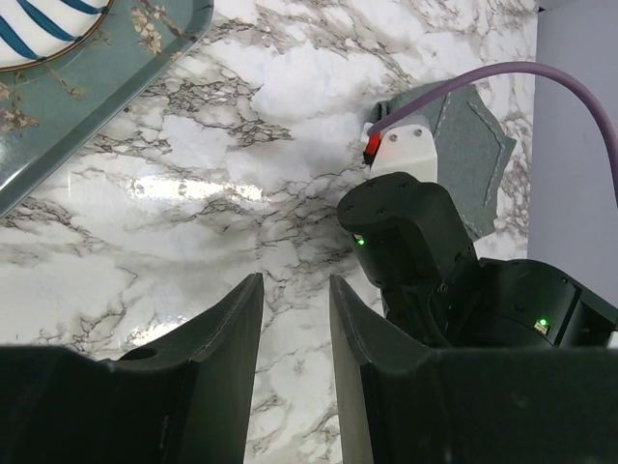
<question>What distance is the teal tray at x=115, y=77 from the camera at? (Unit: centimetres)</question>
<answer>~27.1 centimetres</answer>
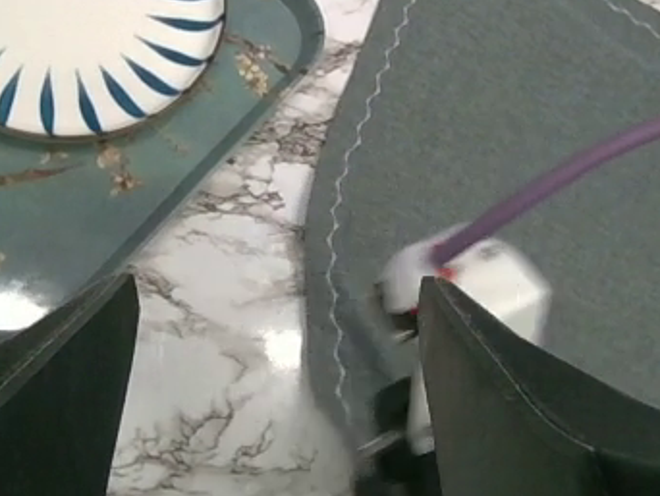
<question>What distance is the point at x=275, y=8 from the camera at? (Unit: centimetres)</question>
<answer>~50.4 centimetres</answer>
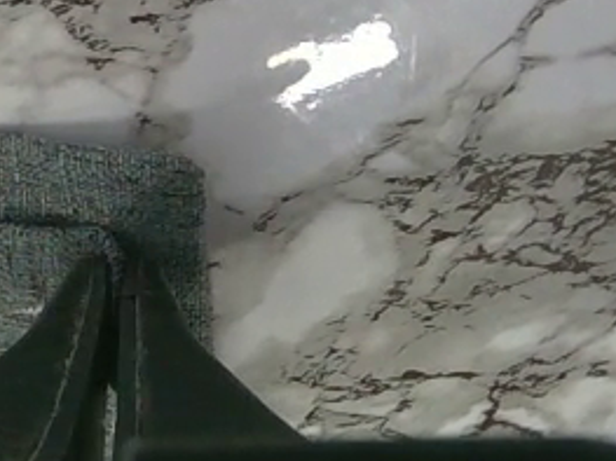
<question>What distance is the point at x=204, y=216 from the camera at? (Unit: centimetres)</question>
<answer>~15.1 centimetres</answer>
